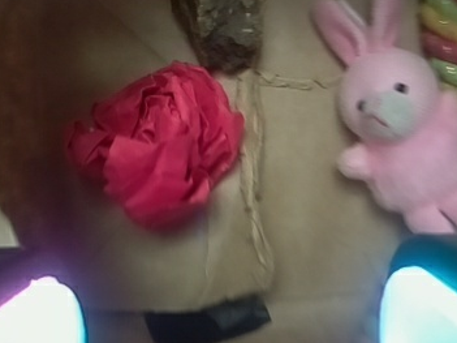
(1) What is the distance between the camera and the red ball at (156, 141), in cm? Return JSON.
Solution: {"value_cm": 13.2}
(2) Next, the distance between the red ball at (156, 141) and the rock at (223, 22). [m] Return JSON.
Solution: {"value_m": 0.049}
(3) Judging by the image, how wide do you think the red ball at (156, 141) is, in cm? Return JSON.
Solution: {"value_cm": 5.5}
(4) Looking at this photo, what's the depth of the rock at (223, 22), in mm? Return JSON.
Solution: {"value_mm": 150}
